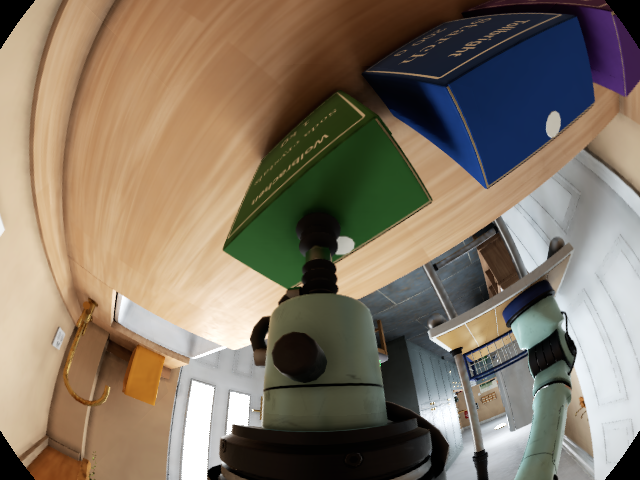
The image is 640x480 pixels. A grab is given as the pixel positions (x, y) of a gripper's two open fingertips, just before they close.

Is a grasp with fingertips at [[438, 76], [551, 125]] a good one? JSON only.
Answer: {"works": false, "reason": "too_narrow"}

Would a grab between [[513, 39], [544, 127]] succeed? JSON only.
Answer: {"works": false, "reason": "too_narrow"}

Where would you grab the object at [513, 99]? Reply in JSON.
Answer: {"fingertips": [[498, 11], [544, 150]]}

